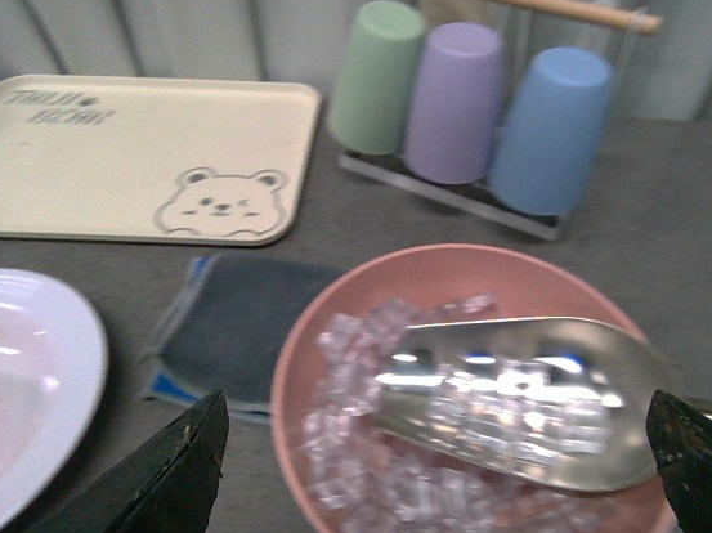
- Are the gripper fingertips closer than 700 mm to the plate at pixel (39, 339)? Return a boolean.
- True
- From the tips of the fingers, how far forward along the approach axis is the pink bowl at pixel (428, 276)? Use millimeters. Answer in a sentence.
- Along the tool axis, the pink bowl at pixel (428, 276) sits beyond the tool tip by 208 mm.
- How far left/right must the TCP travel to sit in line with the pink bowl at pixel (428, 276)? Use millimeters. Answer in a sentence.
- The lateral move that lines the hand up with the pink bowl at pixel (428, 276) is 19 mm to the right.
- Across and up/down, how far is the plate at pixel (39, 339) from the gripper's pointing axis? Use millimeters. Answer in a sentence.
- Move the gripper 260 mm to the left and 148 mm down.
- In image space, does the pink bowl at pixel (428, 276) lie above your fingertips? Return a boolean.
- True.
